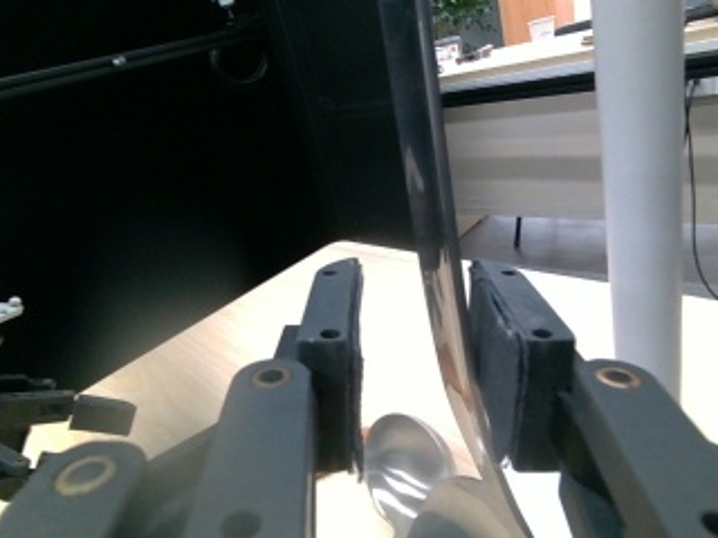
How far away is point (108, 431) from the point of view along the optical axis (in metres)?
0.341

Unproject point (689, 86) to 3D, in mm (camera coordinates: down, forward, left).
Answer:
(-436, 1133, -789)

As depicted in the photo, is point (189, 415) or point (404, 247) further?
point (404, 247)

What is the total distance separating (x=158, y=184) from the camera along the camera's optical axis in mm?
1357

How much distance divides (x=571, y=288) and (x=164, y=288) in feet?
3.980

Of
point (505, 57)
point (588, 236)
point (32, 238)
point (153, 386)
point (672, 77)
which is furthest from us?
point (588, 236)

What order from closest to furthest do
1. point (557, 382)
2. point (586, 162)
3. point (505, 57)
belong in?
1. point (557, 382)
2. point (586, 162)
3. point (505, 57)

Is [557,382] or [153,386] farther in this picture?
[153,386]

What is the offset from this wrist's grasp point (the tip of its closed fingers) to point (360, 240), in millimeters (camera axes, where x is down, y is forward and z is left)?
(-104, 1544, 7)

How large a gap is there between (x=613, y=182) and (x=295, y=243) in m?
1.616

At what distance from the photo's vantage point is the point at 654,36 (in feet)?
0.343

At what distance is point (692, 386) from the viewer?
31.5 cm

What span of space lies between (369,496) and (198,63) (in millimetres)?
1386

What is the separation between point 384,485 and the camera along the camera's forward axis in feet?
0.979

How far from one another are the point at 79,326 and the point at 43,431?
87.5 cm

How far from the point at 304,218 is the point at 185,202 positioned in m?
0.431

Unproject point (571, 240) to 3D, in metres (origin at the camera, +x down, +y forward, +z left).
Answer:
(-0.109, 1.861, -0.821)

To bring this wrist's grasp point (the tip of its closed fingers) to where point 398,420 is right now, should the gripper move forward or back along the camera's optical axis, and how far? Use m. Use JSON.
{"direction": "forward", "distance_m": 0.176}

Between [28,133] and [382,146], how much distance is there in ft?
2.866

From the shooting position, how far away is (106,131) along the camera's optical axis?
1.241 metres

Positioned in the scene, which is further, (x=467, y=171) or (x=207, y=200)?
(x=467, y=171)

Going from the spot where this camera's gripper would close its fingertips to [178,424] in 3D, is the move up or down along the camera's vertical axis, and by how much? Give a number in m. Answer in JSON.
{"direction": "down", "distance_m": 0.130}

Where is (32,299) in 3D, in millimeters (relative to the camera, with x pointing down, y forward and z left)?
(72, 1178, 782)

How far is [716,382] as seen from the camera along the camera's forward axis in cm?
31.2

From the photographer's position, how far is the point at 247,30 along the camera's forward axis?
1443 millimetres

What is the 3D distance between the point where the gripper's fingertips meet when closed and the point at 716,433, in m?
0.275

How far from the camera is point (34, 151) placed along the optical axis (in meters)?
1.139
